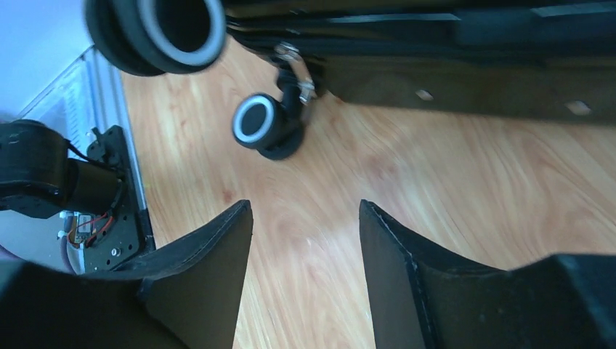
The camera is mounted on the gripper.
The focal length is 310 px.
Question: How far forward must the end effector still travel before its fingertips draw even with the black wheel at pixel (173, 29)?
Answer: 0.07 meters

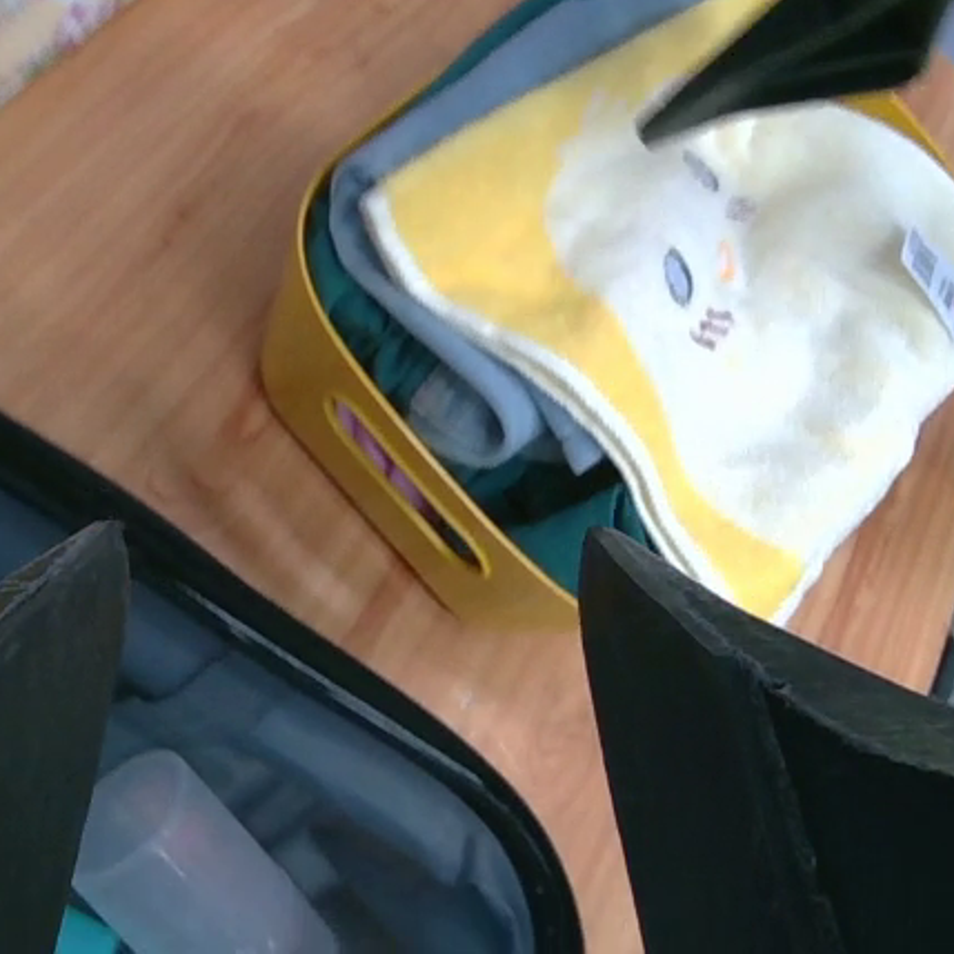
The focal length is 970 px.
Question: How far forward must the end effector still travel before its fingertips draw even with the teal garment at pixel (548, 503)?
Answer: 0.10 meters

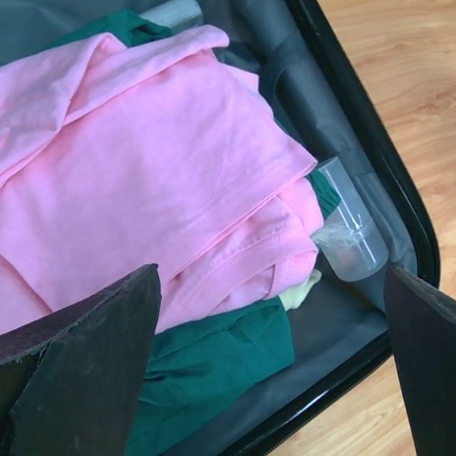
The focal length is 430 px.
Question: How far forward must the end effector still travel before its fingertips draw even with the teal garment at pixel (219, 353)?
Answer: 0.02 meters

